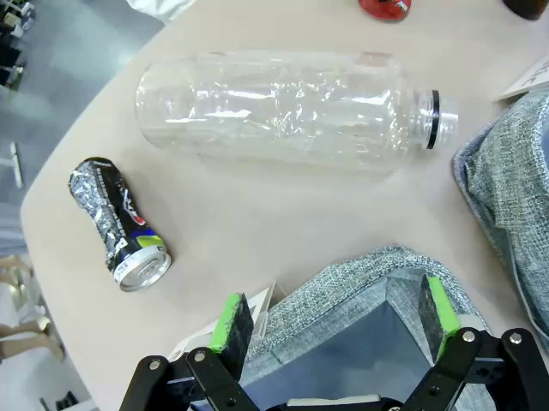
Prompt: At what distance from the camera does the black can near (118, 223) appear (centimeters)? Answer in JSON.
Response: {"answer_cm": 25.3}

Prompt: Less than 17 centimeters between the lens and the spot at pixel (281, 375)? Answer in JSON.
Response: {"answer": false}

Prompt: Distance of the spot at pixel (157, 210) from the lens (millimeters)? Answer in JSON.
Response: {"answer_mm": 292}

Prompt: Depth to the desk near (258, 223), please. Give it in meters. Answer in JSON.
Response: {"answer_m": 0.260}

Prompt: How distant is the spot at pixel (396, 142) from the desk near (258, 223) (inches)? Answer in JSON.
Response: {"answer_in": 5.2}

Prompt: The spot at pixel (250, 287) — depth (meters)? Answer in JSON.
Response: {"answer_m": 0.257}

